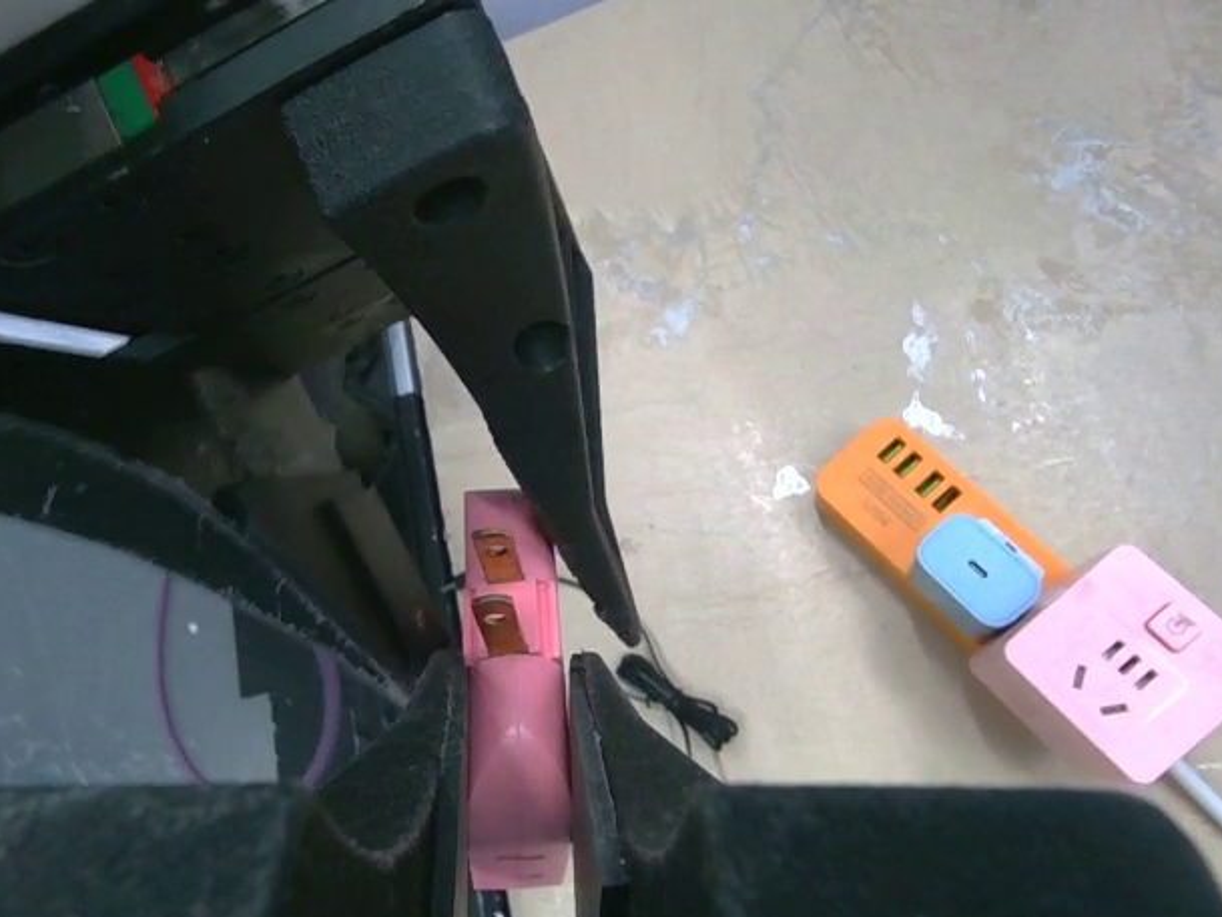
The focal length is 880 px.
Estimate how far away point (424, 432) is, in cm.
49.3
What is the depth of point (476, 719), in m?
0.097
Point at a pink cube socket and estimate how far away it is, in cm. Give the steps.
Location: (1120, 671)
Opposite edges: (1048, 742), (1194, 595)
Apparent size = sqrt((1194 - 1048)^2 + (742 - 595)^2) = 207 px
Physical size ≈ 6.9 cm
Depth = focal length * physical size / apparent size = 880 * 6.9 / 207 = 29.3 cm
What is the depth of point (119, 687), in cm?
50.1
